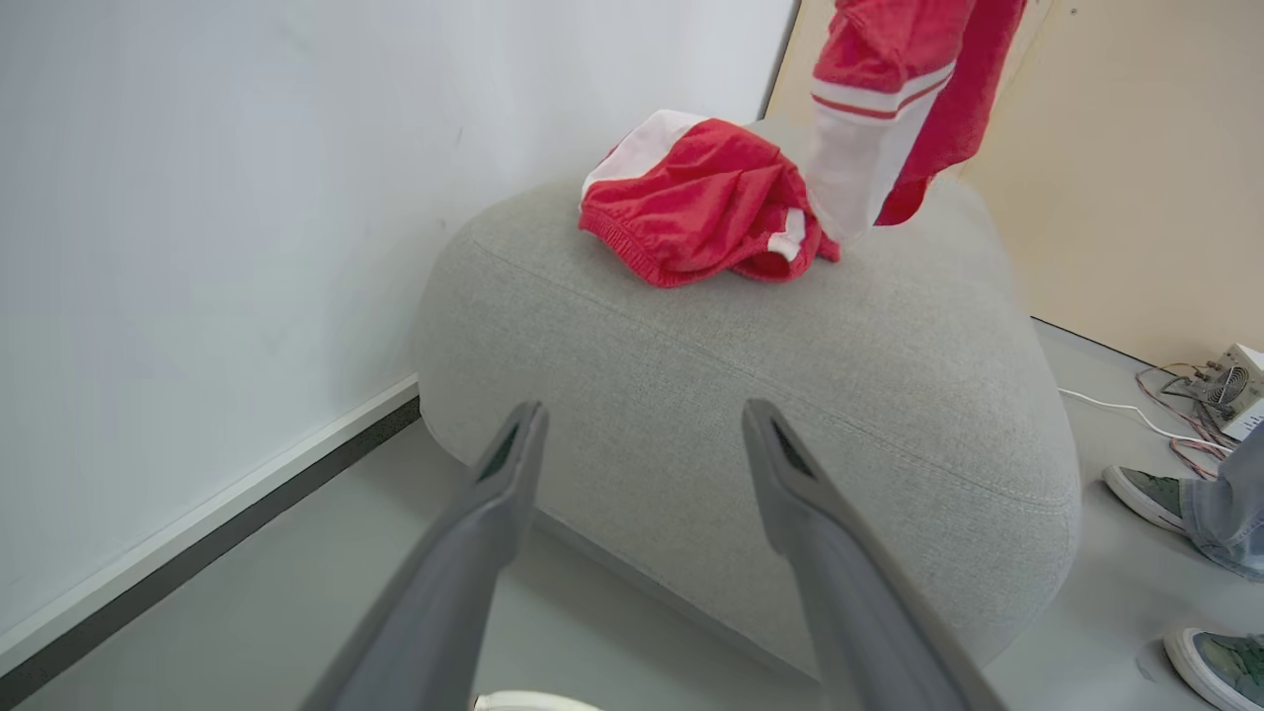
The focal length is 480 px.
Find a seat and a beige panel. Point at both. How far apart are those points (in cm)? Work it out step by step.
Seat: pixel (790, 346), depth: about 33.6 cm
Beige panel: pixel (1135, 168), depth: about 103.6 cm
Difference in the image plane: about 115.4 cm
Depth difference = 103.6 - 33.6 = 70.0 cm
Straight-line distance = sqrt(difference in the image plane^2 + depth difference^2) = sqrt(115.4^2 + 70.0^2) = 135.0 cm
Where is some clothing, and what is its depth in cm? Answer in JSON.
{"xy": [710, 197], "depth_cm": 37.0}
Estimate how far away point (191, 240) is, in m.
0.331
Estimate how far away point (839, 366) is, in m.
0.329
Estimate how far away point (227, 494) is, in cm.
43.9
